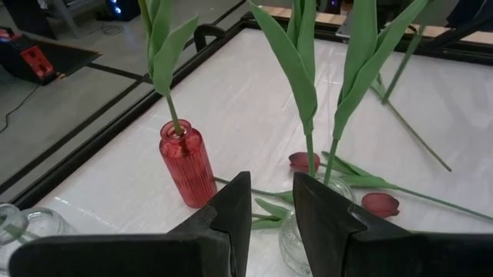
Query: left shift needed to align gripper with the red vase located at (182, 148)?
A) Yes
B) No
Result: A
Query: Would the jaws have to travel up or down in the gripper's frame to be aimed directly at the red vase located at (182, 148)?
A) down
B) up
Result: A
